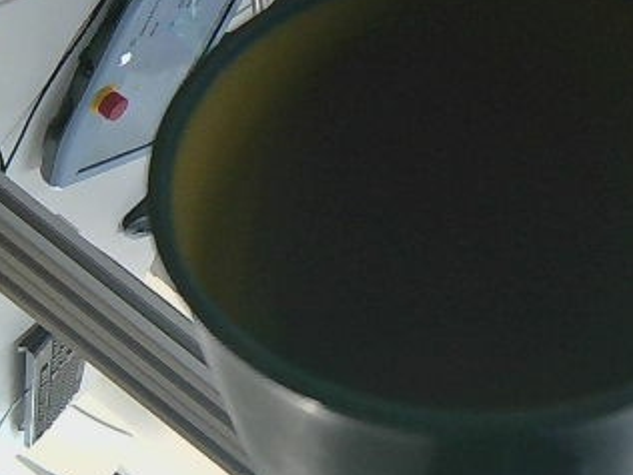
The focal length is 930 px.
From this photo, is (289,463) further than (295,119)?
No

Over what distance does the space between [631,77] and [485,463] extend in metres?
0.067

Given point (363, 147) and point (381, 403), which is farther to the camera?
point (363, 147)

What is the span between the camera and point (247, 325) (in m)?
0.152

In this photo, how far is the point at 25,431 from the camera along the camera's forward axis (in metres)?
1.662

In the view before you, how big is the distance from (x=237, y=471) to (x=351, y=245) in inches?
16.21

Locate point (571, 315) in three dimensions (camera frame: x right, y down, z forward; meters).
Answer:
(0.043, 0.013, 0.152)

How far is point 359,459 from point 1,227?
1.712 ft

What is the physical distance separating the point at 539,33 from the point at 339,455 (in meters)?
0.073

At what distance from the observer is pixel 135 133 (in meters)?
1.096

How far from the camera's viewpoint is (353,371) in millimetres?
163

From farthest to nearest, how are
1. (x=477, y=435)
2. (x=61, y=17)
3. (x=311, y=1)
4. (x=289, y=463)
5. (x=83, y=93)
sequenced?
(x=83, y=93)
(x=61, y=17)
(x=311, y=1)
(x=289, y=463)
(x=477, y=435)

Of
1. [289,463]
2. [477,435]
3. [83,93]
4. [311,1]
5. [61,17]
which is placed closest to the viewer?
[477,435]

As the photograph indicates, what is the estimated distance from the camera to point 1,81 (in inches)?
32.70

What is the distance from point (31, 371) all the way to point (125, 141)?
1.590ft

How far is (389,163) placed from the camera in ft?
0.510

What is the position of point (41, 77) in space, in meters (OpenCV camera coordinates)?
(-0.248, -0.146, 0.886)

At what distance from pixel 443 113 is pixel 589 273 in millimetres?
36

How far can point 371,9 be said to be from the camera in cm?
14.2

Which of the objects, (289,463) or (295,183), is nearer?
(289,463)

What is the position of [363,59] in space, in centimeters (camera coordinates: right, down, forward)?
(0.7, -2.8, 14.7)

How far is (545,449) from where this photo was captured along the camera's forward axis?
97mm

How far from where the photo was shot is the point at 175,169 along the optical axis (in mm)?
127
